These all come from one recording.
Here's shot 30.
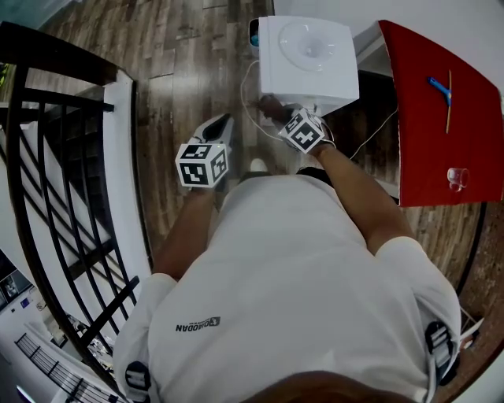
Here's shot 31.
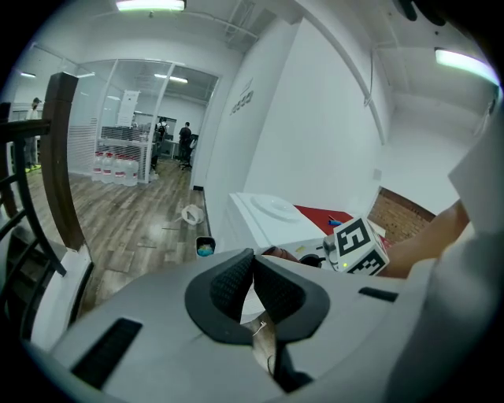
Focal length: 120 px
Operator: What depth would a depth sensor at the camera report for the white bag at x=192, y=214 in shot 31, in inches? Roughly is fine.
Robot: 60 inches
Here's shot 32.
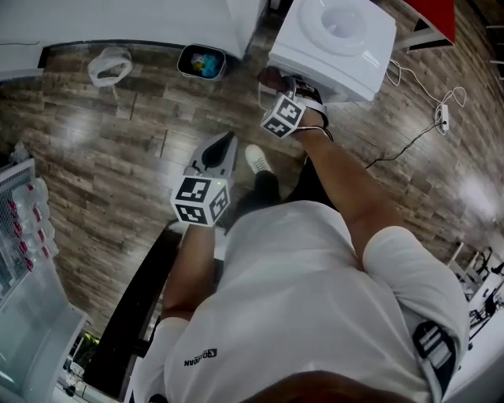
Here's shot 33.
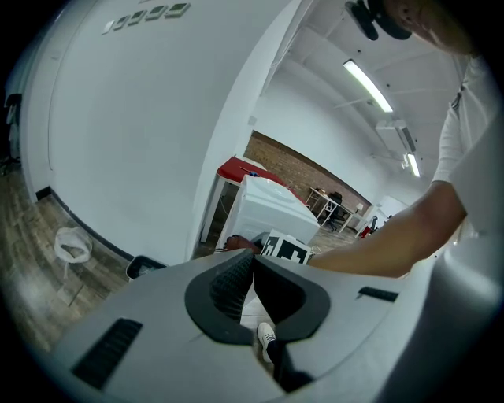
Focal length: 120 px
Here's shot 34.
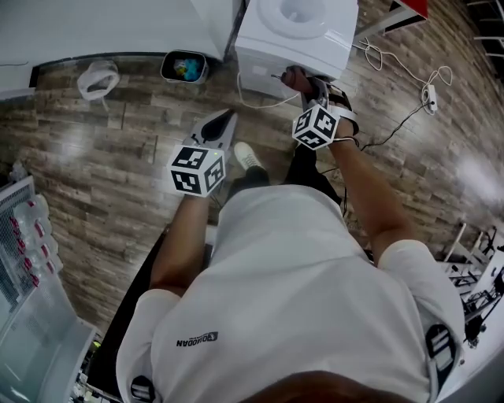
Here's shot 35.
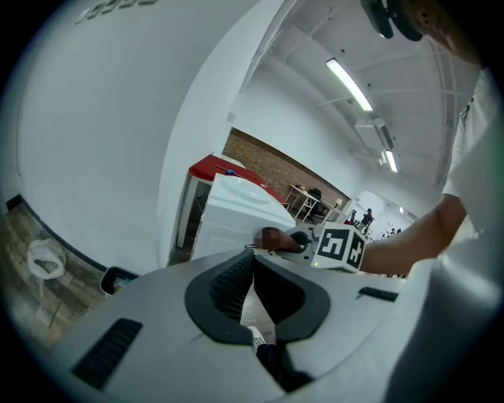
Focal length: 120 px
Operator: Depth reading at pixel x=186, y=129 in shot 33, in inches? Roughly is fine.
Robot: 13 inches
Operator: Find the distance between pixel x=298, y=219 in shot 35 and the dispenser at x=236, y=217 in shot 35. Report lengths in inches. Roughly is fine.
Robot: 125 inches
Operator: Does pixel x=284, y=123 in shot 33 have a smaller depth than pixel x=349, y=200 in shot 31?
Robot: no
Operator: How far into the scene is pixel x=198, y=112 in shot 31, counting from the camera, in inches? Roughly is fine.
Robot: 158 inches
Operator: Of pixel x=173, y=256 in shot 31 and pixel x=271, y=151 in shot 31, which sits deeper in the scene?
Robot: pixel x=173, y=256 in shot 31
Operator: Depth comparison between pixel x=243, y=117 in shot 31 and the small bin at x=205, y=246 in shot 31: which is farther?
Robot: the small bin at x=205, y=246 in shot 31
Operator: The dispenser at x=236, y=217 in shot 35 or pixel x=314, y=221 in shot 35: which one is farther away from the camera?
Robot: pixel x=314, y=221 in shot 35
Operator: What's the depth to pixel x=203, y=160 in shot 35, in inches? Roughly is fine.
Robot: 42 inches
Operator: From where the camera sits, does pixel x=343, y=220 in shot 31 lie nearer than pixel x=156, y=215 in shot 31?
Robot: yes
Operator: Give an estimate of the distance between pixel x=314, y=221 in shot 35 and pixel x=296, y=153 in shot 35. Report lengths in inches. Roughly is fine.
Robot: 81 inches
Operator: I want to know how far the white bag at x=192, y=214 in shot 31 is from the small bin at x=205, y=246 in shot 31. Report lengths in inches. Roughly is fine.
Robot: 28 inches
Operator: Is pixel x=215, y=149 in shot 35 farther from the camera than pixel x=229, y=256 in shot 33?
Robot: yes
